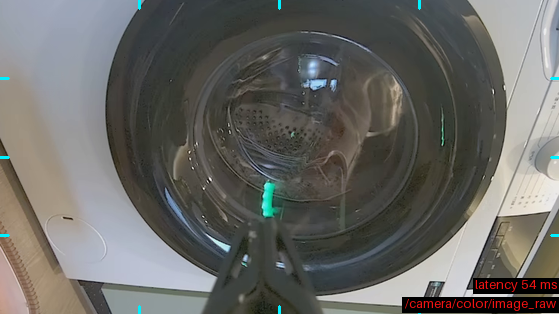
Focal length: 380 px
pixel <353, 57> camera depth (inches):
17.3
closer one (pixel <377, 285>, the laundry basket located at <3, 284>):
laundry basket located at <3, 284>
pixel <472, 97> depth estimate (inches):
15.7
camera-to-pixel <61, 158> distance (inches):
21.6
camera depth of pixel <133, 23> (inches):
16.1
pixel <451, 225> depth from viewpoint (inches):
19.0
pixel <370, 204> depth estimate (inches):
20.8
